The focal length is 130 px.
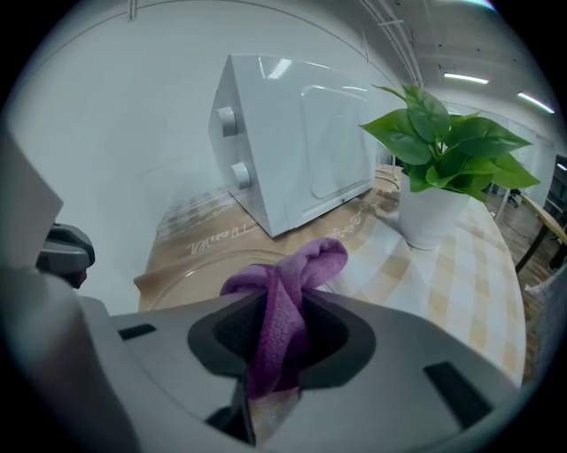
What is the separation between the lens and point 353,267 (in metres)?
0.15

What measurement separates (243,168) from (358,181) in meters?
0.23

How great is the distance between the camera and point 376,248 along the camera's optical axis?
160mm

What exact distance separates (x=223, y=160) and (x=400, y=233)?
16.15 inches

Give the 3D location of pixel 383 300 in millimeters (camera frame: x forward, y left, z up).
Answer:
(106, -101, -77)

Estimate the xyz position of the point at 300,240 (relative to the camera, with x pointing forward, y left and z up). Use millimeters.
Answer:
(207, -27, -24)

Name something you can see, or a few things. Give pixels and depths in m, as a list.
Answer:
- plate [182, 287]: 0.156 m
- cloth [291, 277]: 0.096 m

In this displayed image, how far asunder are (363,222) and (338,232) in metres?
0.05

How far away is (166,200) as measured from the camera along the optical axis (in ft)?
1.93

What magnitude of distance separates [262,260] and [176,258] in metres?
0.18

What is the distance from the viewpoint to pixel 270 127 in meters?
0.13

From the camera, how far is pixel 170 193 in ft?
1.94

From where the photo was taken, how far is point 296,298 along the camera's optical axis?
87mm

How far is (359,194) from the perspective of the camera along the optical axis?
277 millimetres

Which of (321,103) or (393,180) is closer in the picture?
(321,103)

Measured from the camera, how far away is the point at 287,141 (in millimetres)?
145

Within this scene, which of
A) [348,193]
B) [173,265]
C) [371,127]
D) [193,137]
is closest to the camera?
[371,127]

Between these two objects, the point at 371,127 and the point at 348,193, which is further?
the point at 348,193
